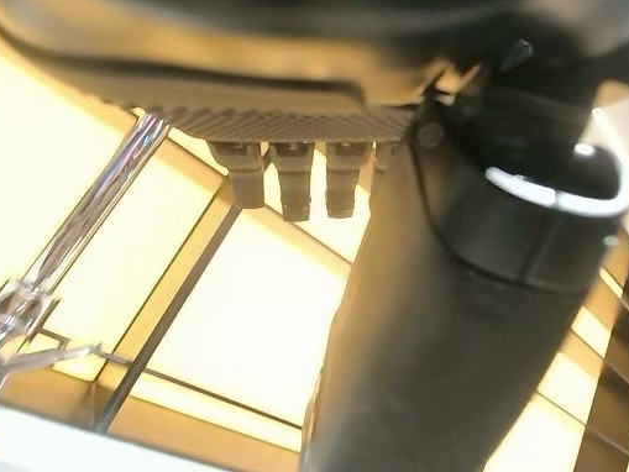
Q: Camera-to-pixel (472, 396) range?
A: Roughly 2.3 inches
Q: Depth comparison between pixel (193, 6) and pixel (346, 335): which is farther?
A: Pixel (346, 335)
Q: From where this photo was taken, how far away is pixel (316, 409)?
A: Roughly 3.0 inches
